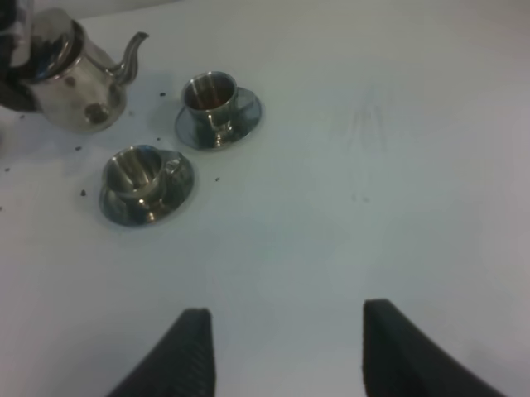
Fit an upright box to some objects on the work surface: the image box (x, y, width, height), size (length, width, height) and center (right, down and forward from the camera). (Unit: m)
1. metal saucer: [99, 151, 96, 76]; [0.097, 0.061, 0.018]; [-0.113, -0.002, 0.497] m

